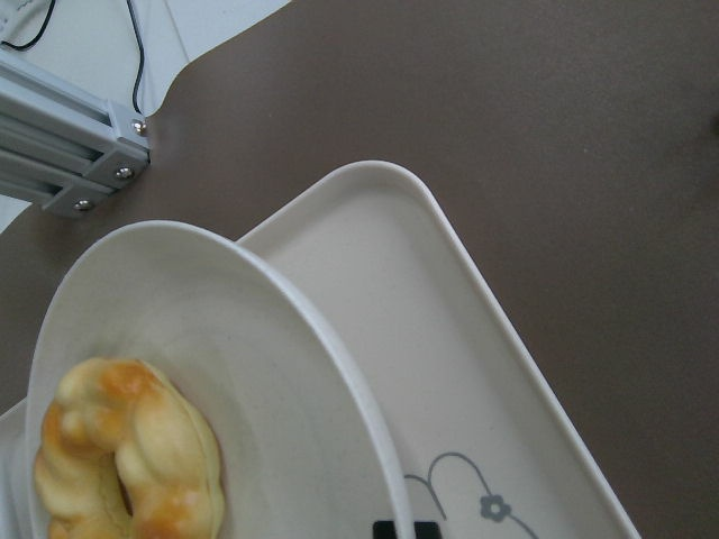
**Question:** What distance separates the point at (261, 39) from the camera? Report lengths in mm.
**Answer:** 260

**Question:** What is the distance between the camera and the point at (464, 298)? Report lengths in mm.
**Answer:** 196

**Question:** Now find how far the point at (261, 39) is from the point at (464, 298). Report lengths in mm.
**Answer:** 167

**Question:** Which lies at the greater depth: the point at (203, 206) or the point at (645, 385)?
**Answer:** point at (203, 206)

**Question:** Distance from the point at (645, 385) to the point at (467, 101)? Report lengths in mm.
**Answer:** 123

**Question:** What's the camera's distance to the point at (133, 338)? Report lengths in mm.
**Answer:** 214

